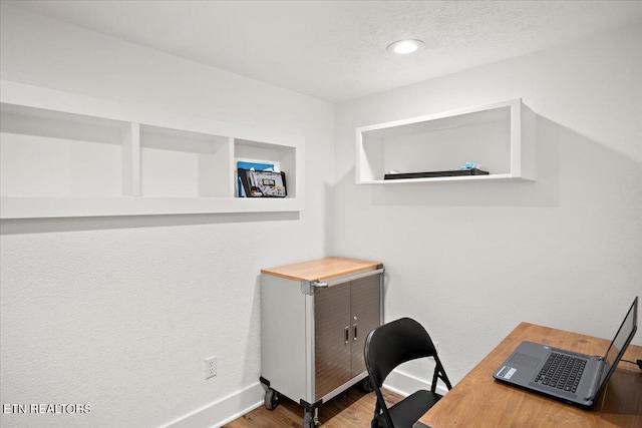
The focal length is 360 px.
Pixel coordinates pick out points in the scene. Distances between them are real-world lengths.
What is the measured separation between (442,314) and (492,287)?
407 mm

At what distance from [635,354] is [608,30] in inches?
63.9

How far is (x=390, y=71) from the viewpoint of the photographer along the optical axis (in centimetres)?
244

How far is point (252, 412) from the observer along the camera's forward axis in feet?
8.31

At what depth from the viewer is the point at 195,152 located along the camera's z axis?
237 cm

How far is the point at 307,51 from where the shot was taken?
6.96ft

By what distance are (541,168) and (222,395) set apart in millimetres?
2470

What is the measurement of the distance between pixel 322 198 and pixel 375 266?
74 cm

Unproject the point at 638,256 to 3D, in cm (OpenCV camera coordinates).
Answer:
(162, 22, 185)

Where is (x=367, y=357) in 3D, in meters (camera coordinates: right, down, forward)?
(0.21, 0.64, 1.62)

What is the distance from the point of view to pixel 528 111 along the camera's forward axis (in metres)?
2.07

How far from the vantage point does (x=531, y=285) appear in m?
2.19

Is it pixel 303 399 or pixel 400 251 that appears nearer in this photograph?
pixel 303 399

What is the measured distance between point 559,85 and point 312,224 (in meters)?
1.91

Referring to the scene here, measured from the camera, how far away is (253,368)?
260 centimetres

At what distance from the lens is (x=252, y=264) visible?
260 centimetres

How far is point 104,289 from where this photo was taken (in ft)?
6.31

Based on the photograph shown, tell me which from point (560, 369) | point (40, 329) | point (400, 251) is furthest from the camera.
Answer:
point (400, 251)

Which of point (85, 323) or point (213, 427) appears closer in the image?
point (85, 323)

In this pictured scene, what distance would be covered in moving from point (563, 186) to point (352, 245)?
5.22 ft

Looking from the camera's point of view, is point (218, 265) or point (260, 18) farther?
point (218, 265)

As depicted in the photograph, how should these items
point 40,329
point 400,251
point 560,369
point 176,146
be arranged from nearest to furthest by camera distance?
point 560,369, point 40,329, point 176,146, point 400,251

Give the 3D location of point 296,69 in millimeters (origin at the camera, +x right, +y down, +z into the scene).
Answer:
(-163, -958, 2408)
